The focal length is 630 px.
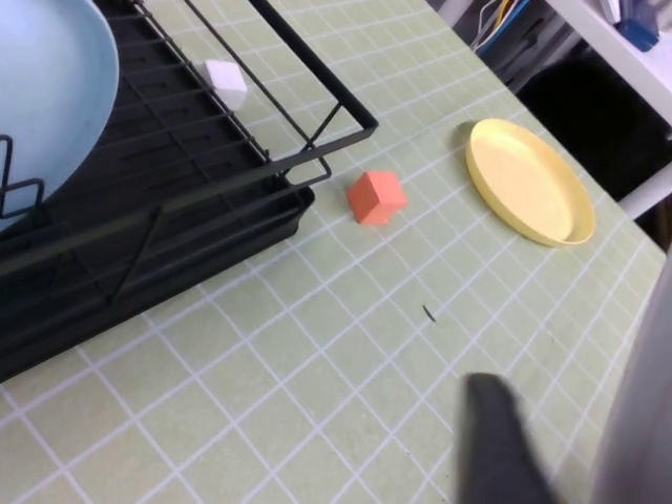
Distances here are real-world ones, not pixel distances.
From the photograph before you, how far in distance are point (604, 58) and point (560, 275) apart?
518 millimetres

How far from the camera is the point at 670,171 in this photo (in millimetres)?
1103

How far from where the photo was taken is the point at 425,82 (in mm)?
840

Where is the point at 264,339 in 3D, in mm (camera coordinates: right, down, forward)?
(-51, 59, 472)

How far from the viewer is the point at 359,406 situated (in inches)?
18.86

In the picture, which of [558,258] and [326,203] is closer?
[326,203]

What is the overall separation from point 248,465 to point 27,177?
225 mm

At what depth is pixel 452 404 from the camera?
0.527 metres

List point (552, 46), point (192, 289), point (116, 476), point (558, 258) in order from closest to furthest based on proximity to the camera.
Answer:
point (116, 476), point (192, 289), point (558, 258), point (552, 46)

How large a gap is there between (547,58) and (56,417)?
2310 millimetres

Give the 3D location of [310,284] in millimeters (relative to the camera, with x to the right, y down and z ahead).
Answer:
(-18, 20, 528)

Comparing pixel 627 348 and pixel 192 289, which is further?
pixel 627 348

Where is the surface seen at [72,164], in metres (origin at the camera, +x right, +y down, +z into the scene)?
(-0.161, -0.060, 0.398)

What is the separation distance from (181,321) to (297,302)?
0.101 m

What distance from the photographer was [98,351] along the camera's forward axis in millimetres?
405

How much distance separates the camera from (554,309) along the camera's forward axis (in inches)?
26.80

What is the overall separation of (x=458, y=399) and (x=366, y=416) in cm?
9.7

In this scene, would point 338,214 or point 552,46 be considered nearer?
point 338,214

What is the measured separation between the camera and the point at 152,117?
54.2 centimetres

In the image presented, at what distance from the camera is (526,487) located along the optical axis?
7.6 centimetres

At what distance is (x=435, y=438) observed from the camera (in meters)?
0.498

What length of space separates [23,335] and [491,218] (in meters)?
0.514

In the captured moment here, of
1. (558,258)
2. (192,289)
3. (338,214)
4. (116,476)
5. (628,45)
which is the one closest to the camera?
(116,476)
